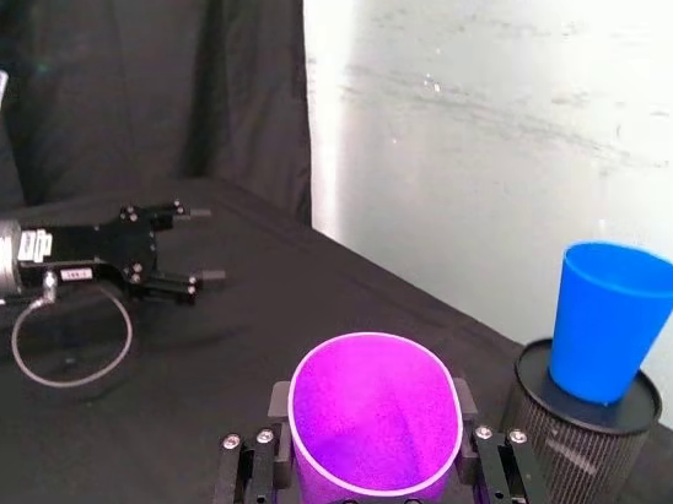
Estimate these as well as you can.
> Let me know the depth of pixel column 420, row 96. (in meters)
Approximately 0.850 m.
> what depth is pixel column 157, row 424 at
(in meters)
0.375 m or so.
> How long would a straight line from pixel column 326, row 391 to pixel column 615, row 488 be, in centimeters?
Looks like 23.3 cm.
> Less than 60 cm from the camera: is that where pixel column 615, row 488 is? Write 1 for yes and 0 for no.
1
